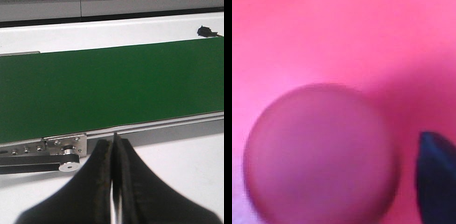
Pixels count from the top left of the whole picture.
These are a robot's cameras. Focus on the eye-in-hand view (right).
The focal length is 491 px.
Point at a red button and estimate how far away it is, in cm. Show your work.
Pixel: (321, 163)
Opposite edges: (244, 153), (397, 190)
Apparent size = √((397 − 244)² + (190 − 153)²) = 157 px
True size ≈ 3.9 cm
Distance from the camera = focal length × true size / apparent size = 491 × 3.9 / 157 = 12.2 cm
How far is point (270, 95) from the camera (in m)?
0.21
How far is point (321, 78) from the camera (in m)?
0.21
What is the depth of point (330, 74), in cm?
20.6
